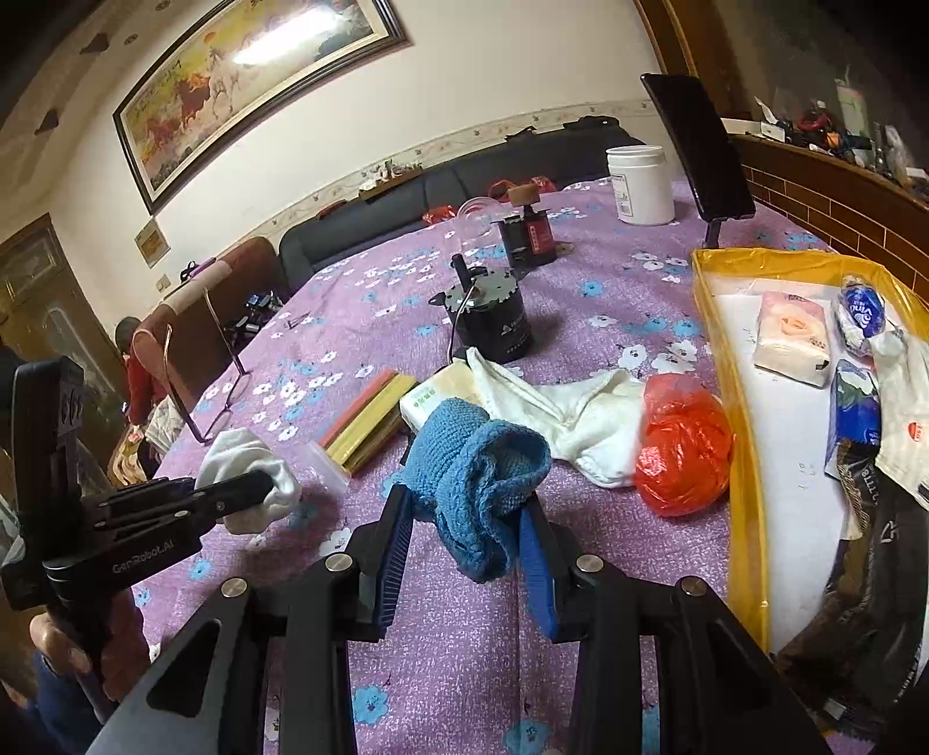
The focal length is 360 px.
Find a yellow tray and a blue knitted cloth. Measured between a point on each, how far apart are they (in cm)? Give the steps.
Yellow tray: at (744, 465), depth ≈ 10.8 cm
Blue knitted cloth: at (474, 465), depth ≈ 10.5 cm
Gap in the image plane ≈ 11.0 cm
Depth gap = 10.8 − 10.5 = 0.3 cm
Straight-line distance = √(gap in the image plane² + depth gap²) = √(11.0² + 0.3²) = 11.0 cm
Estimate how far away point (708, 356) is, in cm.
19.6
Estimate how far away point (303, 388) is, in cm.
34.7
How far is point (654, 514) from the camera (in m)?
0.14
